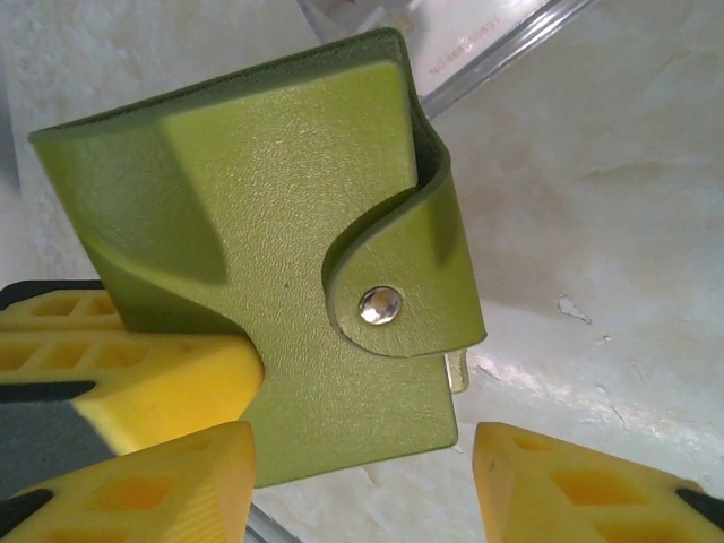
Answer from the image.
**Compute the depth of pixel (x=226, y=316) in camera coordinates.
1. 14.9 cm 2. 10.3 cm**
2. 10.3 cm

**Pixel (x=224, y=364) or pixel (x=559, y=261): which one is farther away from the camera?
1. pixel (x=559, y=261) 2. pixel (x=224, y=364)**
1. pixel (x=559, y=261)

**From the camera, how far is pixel (x=232, y=296)?
1. 10.0 cm 2. 16.4 cm**
1. 10.0 cm

